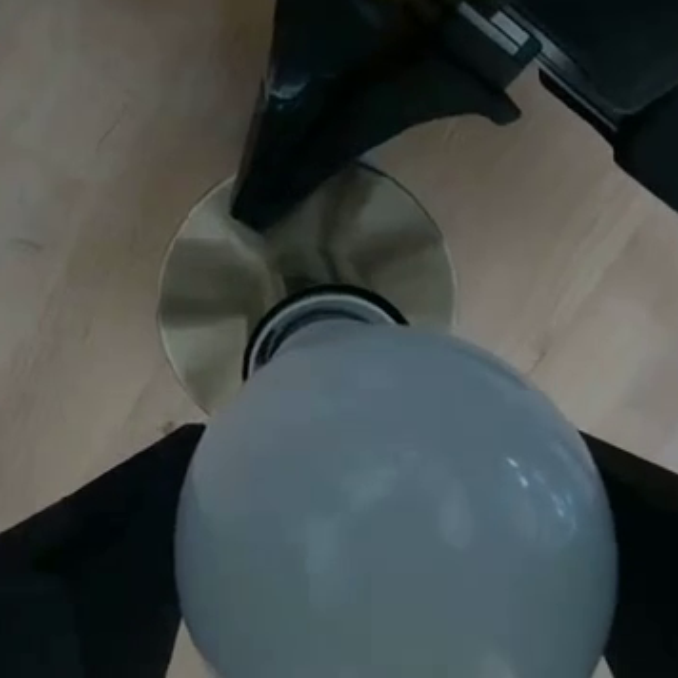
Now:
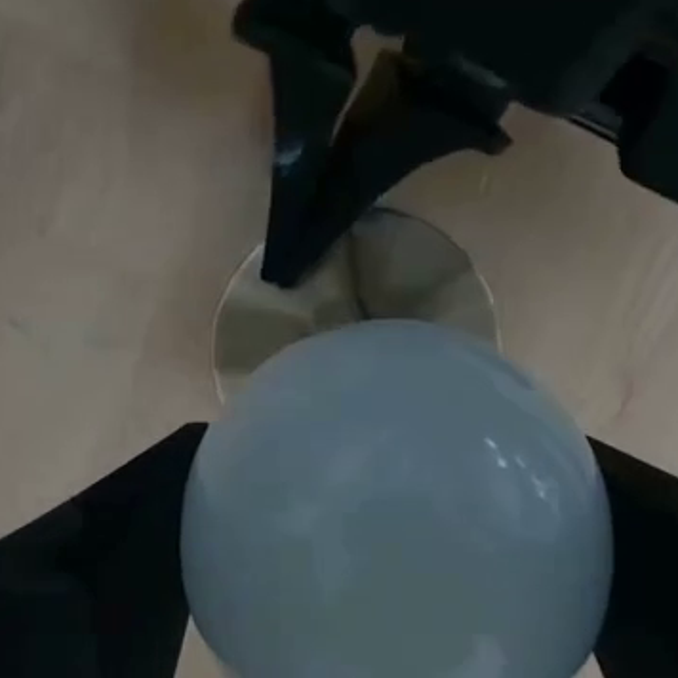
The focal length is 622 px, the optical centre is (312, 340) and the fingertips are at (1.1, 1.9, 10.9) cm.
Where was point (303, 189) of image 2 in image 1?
[294, 127]
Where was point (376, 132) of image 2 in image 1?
[391, 80]
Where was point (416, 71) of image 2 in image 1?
[427, 17]
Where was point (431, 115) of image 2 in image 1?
[447, 70]
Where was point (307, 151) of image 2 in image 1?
[309, 87]
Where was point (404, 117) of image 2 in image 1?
[421, 68]
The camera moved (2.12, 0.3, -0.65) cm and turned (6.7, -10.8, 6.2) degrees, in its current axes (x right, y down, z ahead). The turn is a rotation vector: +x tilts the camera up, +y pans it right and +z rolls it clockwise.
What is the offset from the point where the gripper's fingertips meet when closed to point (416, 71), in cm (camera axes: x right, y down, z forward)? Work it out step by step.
Same point in image 1: (427, 17)
Lens distortion: small
With the camera's turn undone = (427, 17) rotated by (-6.7, 10.8, -6.2) degrees = (512, 75)
Shift in x = 512 - 416 = 96 px
Pixels from centre = 512 - 312 = 200 px
Depth = (focal length * move right - pixels from centre * move ahead) / shift = (622 * 2.12 - 200 * (-0.65)) / 96 = (1318.64 - (-130)) / 96 = 1448.64 / 96 = 15.1 cm
Right of the camera = (x - centre x) * depth / focal length = (416 - 312) * 15.1 / 622 = 2.5 cm
Down from the camera = (y - centre y) * depth / focal length = (71 - 340) * 15.1 / 622 = -6.5 cm
Offset = (right, down, depth) - fingertips = (2.5, -6.5, 15.1) - (1.1, 1.9, 10.9) = (1.4, -8.4, 4.2) cm
Would closing now pinch that exact spot? no
